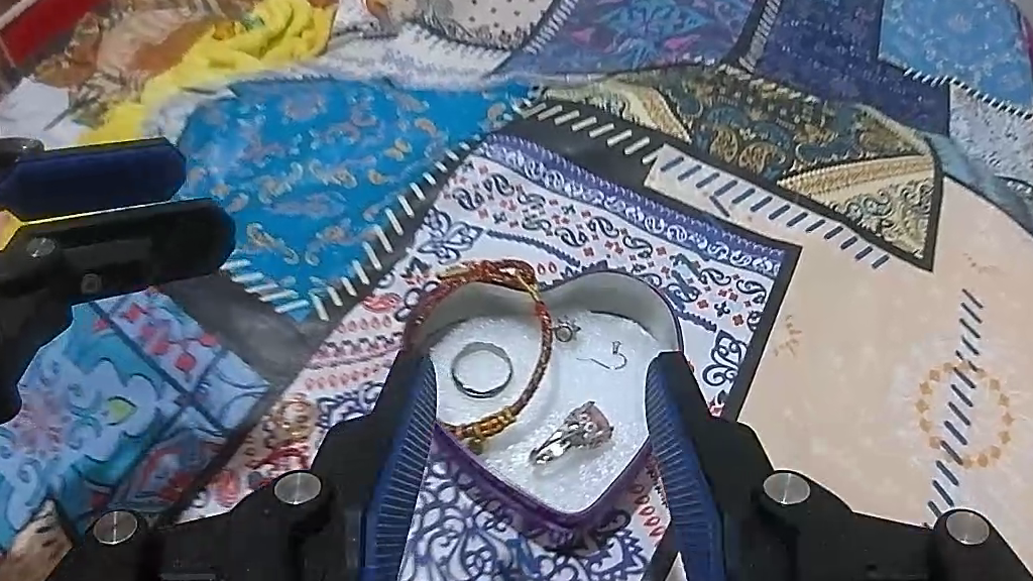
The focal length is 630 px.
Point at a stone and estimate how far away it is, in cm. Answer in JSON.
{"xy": [574, 431], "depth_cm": 19.7}
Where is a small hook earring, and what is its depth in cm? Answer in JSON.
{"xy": [611, 355], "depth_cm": 22.3}
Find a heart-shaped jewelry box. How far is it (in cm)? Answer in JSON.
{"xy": [599, 502], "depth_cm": 17.4}
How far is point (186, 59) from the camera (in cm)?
62.7
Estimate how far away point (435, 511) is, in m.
0.201
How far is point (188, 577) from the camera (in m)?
0.061
